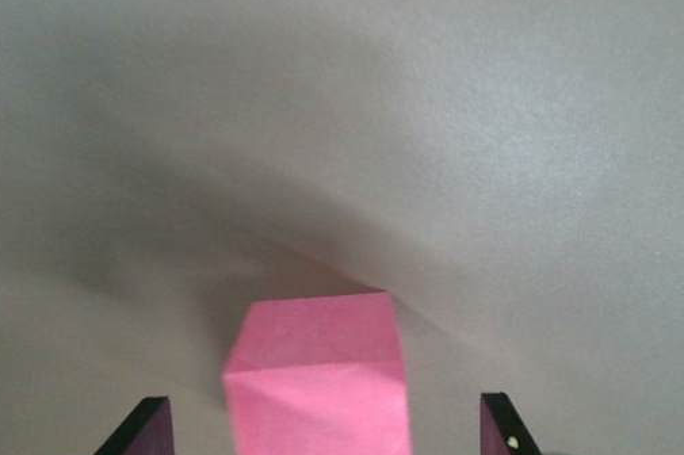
Lining the jaws up with the pink block at [314, 381] requires a translation of 0.5 centimeters to the left and 0.2 centimeters up.
The camera is separated from the pink block at [314, 381] by 17.3 centimeters.
